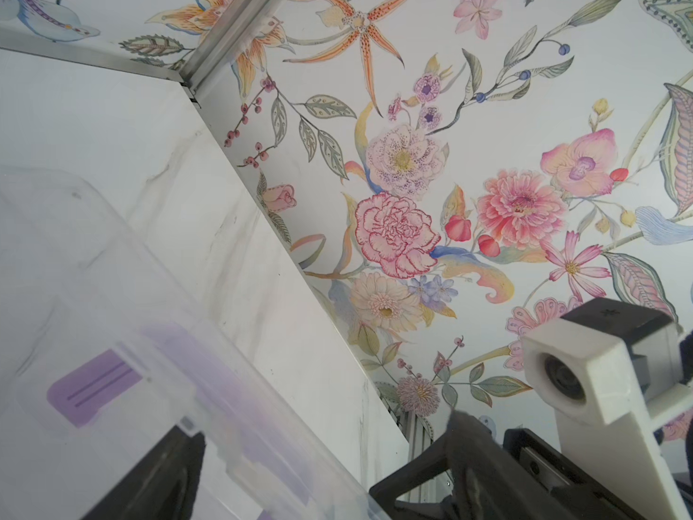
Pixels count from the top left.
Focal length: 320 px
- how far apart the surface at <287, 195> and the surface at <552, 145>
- about 16.6 inches
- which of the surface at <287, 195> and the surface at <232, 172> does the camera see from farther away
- the surface at <287, 195>
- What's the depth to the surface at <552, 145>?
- about 18.2 inches
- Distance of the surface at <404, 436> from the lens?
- about 23.1 inches
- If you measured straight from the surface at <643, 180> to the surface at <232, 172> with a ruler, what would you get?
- about 23.1 inches
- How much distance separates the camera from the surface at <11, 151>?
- about 9.9 inches
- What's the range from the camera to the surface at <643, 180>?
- about 17.7 inches
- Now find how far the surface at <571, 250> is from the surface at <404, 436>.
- about 15.8 inches
